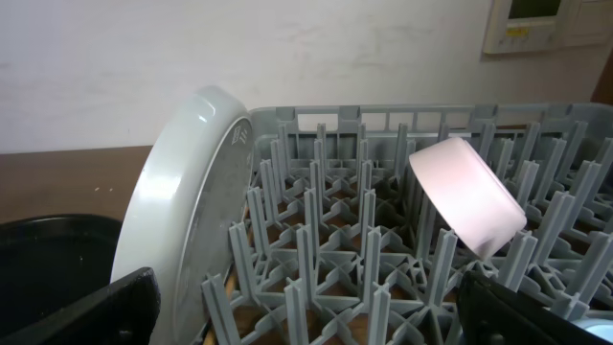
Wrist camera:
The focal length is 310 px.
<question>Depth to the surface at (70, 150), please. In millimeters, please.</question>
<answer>646 millimeters</answer>
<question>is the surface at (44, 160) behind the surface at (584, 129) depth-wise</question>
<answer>yes</answer>
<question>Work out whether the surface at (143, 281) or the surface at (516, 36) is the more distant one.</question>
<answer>the surface at (516, 36)</answer>
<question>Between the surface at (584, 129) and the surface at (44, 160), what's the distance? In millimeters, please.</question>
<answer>900 millimeters</answer>
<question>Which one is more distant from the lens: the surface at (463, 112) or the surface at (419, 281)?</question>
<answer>the surface at (463, 112)</answer>
